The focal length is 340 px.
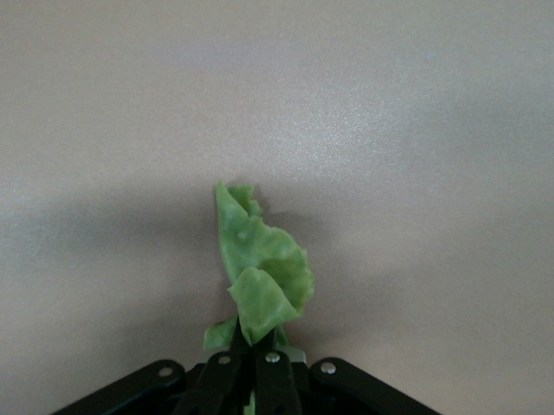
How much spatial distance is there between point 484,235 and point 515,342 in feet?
0.19

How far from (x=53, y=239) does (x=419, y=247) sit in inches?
6.80

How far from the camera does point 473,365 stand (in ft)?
0.54

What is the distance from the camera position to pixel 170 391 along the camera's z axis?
10.5cm

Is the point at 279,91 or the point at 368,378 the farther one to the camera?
the point at 279,91

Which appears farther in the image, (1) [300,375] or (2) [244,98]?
(2) [244,98]

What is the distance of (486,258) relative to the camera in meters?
0.16

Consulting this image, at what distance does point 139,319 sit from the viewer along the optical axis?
0.16m

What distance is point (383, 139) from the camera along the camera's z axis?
0.16 m

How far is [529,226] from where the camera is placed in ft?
0.53

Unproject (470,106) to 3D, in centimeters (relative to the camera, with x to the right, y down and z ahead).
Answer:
(9.1, -4.9, 15.8)

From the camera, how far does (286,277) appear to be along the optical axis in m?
0.14

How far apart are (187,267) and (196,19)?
0.11m

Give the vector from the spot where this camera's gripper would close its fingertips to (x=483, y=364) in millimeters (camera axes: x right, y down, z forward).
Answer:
(113, 18, 2)

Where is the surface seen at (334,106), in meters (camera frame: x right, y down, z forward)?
(0.026, -0.047, 0.155)

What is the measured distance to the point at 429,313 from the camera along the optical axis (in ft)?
0.53

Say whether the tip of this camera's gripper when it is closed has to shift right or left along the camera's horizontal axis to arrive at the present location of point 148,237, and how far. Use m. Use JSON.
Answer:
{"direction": "left", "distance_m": 0.050}

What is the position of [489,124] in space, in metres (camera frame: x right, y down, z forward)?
(0.100, -0.041, 0.158)

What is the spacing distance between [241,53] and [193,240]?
0.09 meters

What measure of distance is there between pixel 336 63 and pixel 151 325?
0.493ft

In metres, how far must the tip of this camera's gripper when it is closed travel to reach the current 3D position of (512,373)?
0.13

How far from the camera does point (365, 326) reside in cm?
16.0

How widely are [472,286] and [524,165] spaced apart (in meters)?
0.06

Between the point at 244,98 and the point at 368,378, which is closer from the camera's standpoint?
the point at 368,378

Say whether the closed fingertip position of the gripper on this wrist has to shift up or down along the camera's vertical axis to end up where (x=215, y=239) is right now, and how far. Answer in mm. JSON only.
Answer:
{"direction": "up", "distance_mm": 45}
